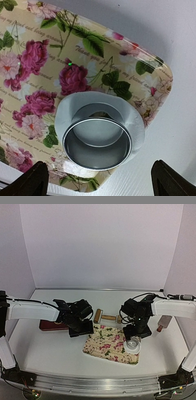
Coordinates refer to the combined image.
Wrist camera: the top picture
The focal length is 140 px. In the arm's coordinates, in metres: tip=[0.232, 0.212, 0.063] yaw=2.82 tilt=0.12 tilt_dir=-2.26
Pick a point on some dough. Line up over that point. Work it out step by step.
Dough: at (69, 110)
Where the gripper would land: (100, 124)
Error right in the image ≈ -0.032 m
Error up in the image ≈ 0.018 m
Image right, in the arm's axes = (cos(yaw), sin(yaw)) = (cos(2.82), sin(2.82)) = (-0.949, 0.316)
Image up, in the arm's axes = (-sin(yaw), cos(yaw)) = (-0.316, -0.949)
Move = error right × image right + error up × image up = -0.032 × (-0.949, 0.316) + 0.018 × (-0.316, -0.949) = (0.025, -0.027) m
New position = tip + move = (0.232, 0.212) + (0.025, -0.027) = (0.257, 0.185) m
Distance to move = √(0.025² + (-0.027)²) = 0.037 m
Lined up before the move (within 0.02 m)? 0.037 ≥ 0.02, so no
